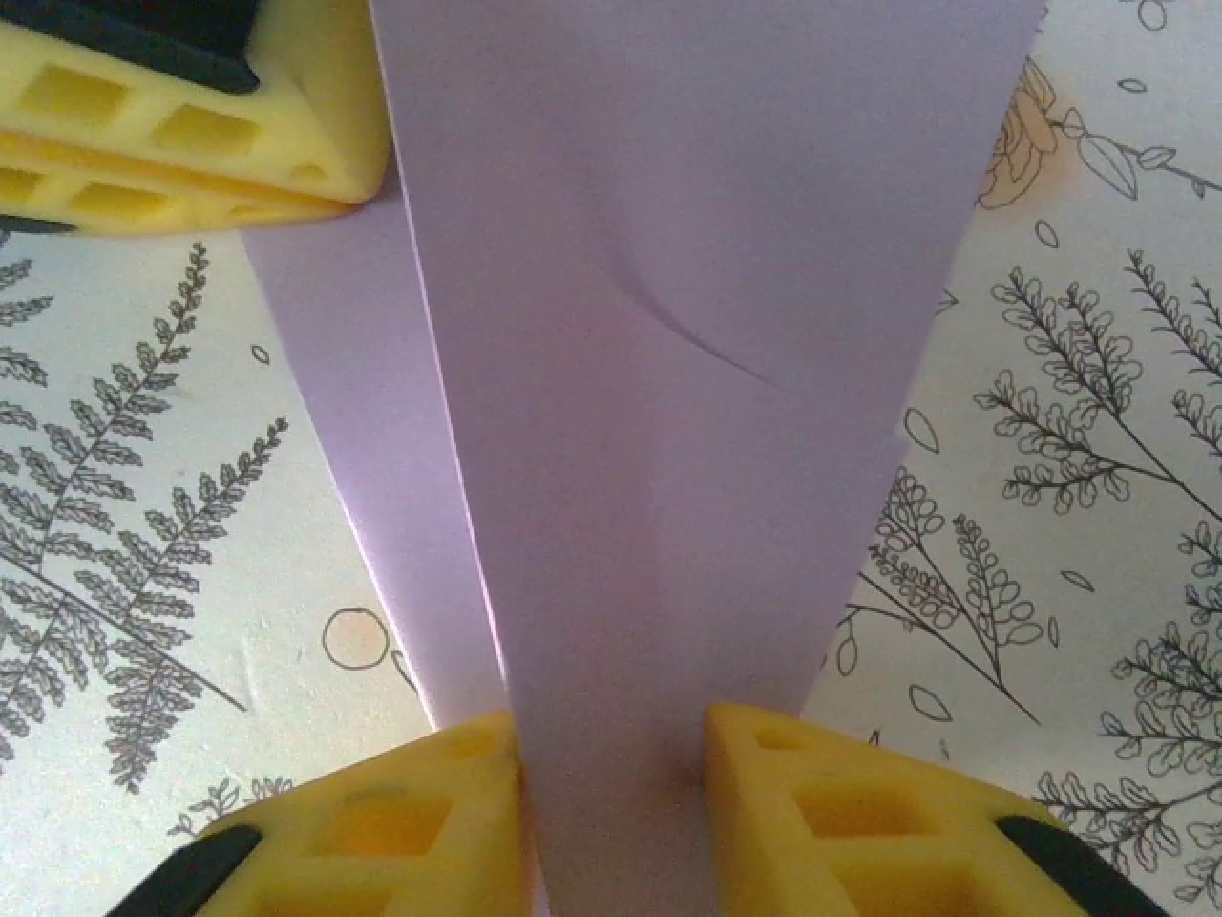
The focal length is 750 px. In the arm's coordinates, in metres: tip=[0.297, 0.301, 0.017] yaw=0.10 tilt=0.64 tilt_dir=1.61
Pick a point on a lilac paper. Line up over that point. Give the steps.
Lilac paper: pixel (340, 285)
Spot straight below the gripper: (625, 741)
Offset right in the image ~ -0.038 m
Offset up in the image ~ 0.061 m
Image right, in the arm's axes = (cos(yaw), sin(yaw)) = (cos(0.10), sin(0.10)) = (0.995, 0.100)
Image up, in the arm's axes = (-sin(yaw), cos(yaw)) = (-0.100, 0.995)
Move = offset right * image right + offset up * image up = -0.038 * (0.995, 0.100) + 0.061 * (-0.100, 0.995) = (-0.044, 0.057) m
New position = tip + move = (0.297, 0.301) + (-0.044, 0.057) = (0.253, 0.358) m
Distance to move = sqrt((-0.044)**2 + 0.057**2) = 0.072 m
Already lined up (within 0.02 m)? 0.072 >= 0.02, so no
